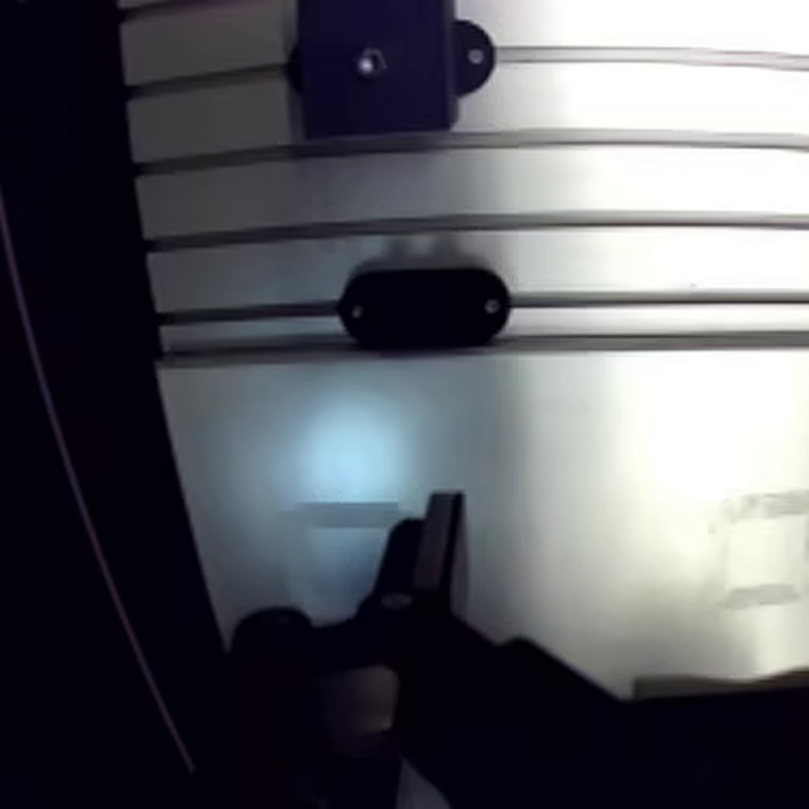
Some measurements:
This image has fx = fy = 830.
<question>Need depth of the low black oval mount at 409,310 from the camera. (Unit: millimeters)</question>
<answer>Roughly 495 mm.</answer>
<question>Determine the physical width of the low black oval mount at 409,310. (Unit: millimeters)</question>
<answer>Somewhere near 47 mm.</answer>
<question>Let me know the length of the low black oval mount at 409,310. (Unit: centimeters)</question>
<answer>Approximately 10.4 cm.</answer>
